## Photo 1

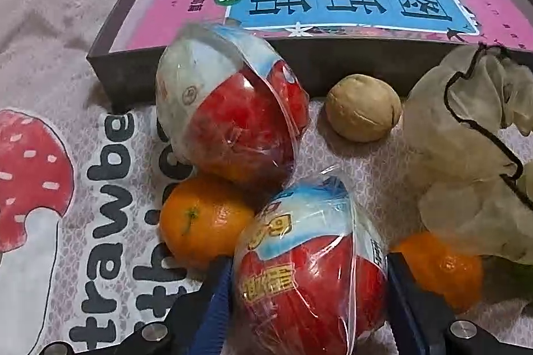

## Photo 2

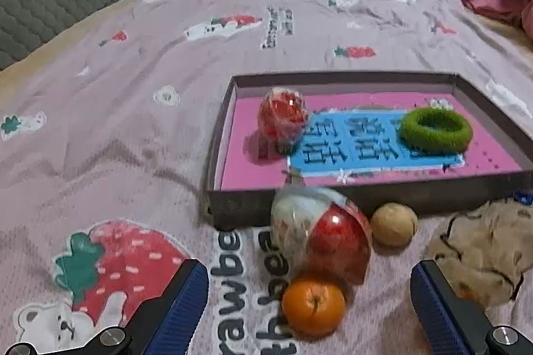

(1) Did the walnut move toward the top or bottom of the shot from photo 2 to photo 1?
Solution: top
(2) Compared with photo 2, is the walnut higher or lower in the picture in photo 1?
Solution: higher
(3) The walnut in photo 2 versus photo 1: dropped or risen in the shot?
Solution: dropped
